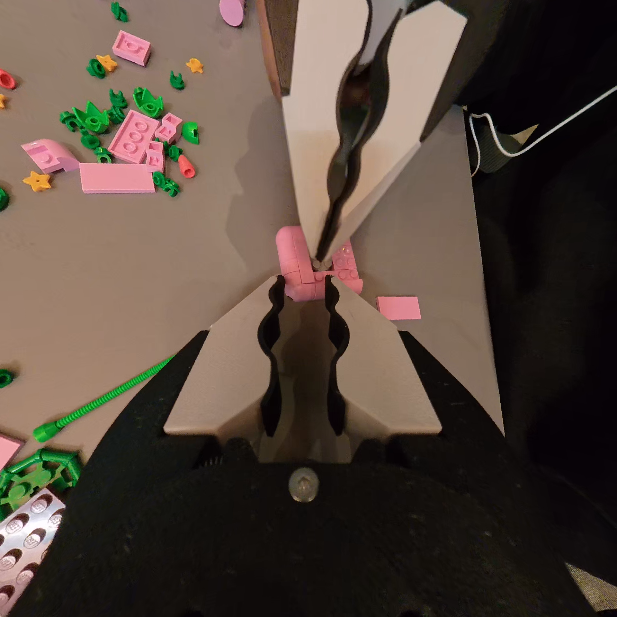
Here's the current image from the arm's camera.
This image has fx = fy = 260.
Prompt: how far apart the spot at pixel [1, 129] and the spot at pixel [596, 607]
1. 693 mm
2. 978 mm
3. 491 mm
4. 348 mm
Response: 3. 491 mm

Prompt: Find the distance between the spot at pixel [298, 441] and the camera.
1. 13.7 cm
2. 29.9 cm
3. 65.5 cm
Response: 1. 13.7 cm

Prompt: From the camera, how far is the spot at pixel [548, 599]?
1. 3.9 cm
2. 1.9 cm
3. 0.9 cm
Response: 1. 3.9 cm

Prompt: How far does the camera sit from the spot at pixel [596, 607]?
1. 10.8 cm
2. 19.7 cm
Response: 2. 19.7 cm

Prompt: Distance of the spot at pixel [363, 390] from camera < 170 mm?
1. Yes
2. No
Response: 1. Yes

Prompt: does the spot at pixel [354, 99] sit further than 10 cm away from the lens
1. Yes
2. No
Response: 1. Yes

